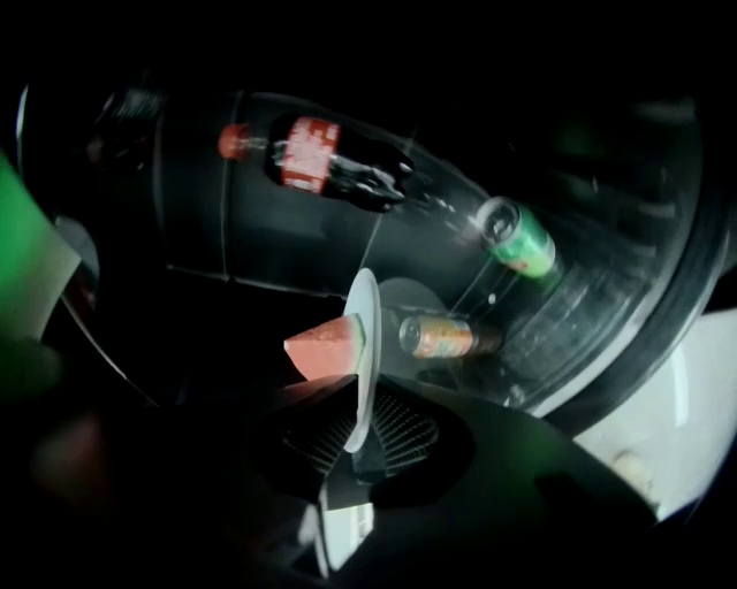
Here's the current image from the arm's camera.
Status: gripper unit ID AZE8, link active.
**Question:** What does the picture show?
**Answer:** A wrist or gripper camera view shows a dark drum-like space holding a cola bottle, two drink cans and a red wedge that looks like watermelon.

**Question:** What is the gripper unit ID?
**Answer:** The gripper unit ID is AZE8.

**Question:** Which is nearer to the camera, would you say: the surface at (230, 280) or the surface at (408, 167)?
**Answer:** surface at (408, 167)

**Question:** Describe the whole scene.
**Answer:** The view looks into a dark, rounded space with a shiny curved rim. A bottle of dark drink with a red cap and label lies near a green can and an orange can. In front of them, a red wedge resembling watermelon sits against a pale disc, with dark gripper parts below.

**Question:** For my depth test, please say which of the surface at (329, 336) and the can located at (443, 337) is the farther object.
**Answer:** can located at (443, 337)

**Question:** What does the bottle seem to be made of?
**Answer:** The bottle seems to be made of clear plastic.

